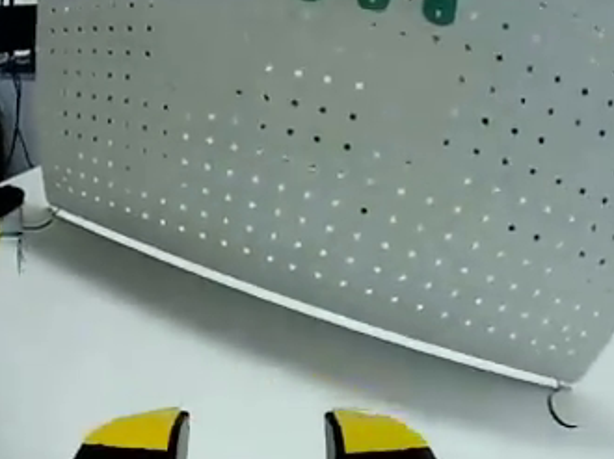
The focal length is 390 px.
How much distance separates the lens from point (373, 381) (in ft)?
1.09

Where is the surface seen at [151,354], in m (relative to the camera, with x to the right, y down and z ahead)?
(-0.132, 0.109, 0.309)

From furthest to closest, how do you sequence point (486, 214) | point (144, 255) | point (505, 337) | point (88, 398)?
point (144, 255), point (505, 337), point (486, 214), point (88, 398)

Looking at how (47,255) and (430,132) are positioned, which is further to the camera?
(47,255)

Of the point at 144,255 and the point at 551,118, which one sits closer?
the point at 551,118

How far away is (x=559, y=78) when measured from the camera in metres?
0.24

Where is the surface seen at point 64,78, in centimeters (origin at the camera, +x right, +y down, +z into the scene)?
(-27.9, -18.0, 37.2)

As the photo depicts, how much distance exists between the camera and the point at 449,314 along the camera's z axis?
353 mm

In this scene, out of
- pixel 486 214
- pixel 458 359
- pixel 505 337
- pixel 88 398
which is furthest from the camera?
pixel 458 359

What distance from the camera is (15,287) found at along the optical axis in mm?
330

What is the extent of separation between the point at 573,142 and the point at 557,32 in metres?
0.09

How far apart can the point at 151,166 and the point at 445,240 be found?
0.30 metres

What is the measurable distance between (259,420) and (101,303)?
0.20 m

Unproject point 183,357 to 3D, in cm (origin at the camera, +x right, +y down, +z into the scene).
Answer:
(-10.5, 11.2, 31.5)

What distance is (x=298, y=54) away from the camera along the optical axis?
0.30 m

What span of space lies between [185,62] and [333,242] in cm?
21.6

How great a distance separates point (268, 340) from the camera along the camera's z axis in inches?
14.04

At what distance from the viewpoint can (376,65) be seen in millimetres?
283

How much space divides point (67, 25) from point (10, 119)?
222.4cm

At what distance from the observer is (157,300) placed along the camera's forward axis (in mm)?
373

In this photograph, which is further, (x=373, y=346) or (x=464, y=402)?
(x=373, y=346)

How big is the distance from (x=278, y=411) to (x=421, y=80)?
0.915 ft

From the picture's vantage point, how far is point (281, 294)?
40.2 cm
